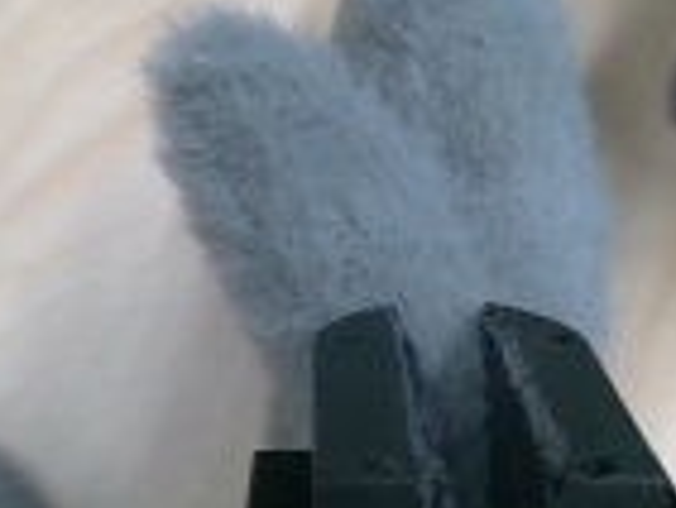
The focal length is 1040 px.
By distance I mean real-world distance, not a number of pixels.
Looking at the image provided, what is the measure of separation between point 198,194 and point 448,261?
0.092ft

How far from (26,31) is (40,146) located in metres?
0.032

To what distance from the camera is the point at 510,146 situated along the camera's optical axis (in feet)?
0.430

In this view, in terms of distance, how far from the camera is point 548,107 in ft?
0.468

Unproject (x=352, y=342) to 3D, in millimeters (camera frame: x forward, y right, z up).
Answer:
(99, 1, -9)

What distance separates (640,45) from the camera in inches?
9.65

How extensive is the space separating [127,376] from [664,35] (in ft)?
0.486

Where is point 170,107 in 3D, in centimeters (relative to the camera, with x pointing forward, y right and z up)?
(12.2, -1.9, 1.7)

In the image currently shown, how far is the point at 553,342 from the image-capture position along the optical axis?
100mm

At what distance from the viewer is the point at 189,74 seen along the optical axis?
4.84 inches

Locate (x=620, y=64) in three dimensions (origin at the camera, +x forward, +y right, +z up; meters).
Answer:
(0.242, 0.065, 0.043)

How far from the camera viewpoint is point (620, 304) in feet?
0.682

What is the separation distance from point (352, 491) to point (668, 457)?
0.130 meters

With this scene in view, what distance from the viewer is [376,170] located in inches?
4.76

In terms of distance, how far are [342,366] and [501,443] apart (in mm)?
16

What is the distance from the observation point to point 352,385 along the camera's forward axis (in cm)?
9.1

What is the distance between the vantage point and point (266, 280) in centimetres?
10.8

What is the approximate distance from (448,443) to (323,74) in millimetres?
49
